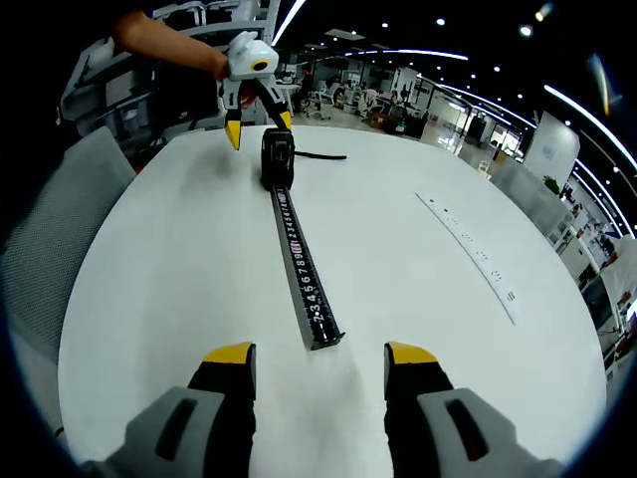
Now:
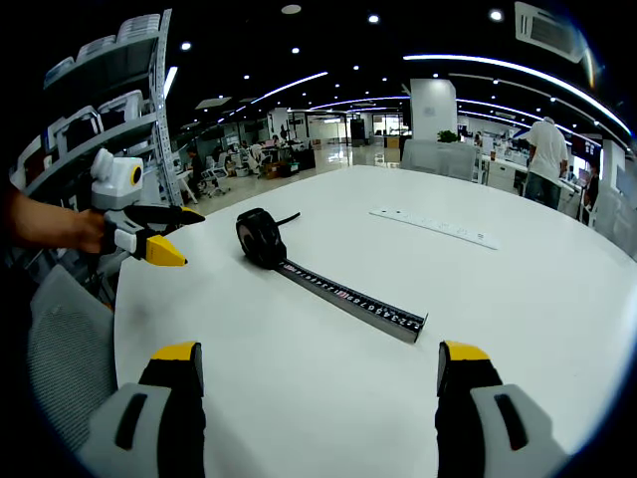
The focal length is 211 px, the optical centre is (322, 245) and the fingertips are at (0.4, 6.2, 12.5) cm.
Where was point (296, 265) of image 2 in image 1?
[288, 197]
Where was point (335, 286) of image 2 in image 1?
[299, 236]
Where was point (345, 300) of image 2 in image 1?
[291, 256]
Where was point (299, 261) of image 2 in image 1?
[299, 196]
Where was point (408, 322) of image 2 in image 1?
[322, 324]
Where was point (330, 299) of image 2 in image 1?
[284, 246]
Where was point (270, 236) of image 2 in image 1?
[276, 157]
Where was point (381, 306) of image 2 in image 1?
[316, 285]
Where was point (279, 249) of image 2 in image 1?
[284, 175]
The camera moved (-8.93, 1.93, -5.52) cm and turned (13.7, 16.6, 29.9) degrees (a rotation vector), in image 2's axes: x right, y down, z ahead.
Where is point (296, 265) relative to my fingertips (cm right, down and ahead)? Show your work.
In image 1: (288, 197)
Lens distortion: small
With the camera's turn undone = (288, 197) rotated by (-13.7, -16.6, -29.9) degrees = (215, 286)
Parallax in x = 215 - 296 = -81 px
Pixels from centre = 215 - 322 = -107 px
Depth = (focal length * move right - pixels from centre * move ahead) / parallax = (211 * (-8.93) - (-107) * (-5.52)) / (-81) = (-1884.23 - 590.64) / (-81) = -2474.87 / (-81) = 30.6 cm
Right of the camera = (x - centre x) * depth / focal length = (296 - 322) * 30.6 / 211 = -3.8 cm
Down from the camera = (y - centre y) * depth / focal length = (265 - 245) * 30.6 / 211 = 2.9 cm
Offset = (right, down, depth) - fingertips = (-3.8, 2.9, 30.6) - (0.4, 6.2, 12.5) = (-4.2, -3.3, 18.1) cm
If I closed now, would that point be between the fingertips? no
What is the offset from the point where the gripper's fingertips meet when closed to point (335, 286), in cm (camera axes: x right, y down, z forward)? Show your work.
In image 1: (299, 236)
Lens distortion: small
With the camera's turn undone = (299, 236) rotated by (-13.7, -16.6, -29.9) degrees = (247, 317)
Parallax in x = 247 - 335 = -88 px
Pixels from centre = 247 - 322 = -75 px
Depth = (focal length * move right - pixels from centre * move ahead) / parallax = (211 * (-8.93) - (-75) * (-5.52)) / (-88) = (-1884.23 - 414) / (-88) = -2298.23 / (-88) = 26.1 cm
Right of the camera = (x - centre x) * depth / focal length = (335 - 322) * 26.1 / 211 = 1.6 cm
Down from the camera = (y - centre y) * depth / focal length = (286 - 245) * 26.1 / 211 = 5.1 cm
Offset = (right, down, depth) - fingertips = (1.6, 5.1, 26.1) - (0.4, 6.2, 12.5) = (1.2, -1.1, 13.6) cm
If I closed now, would that point be between the fingertips? no
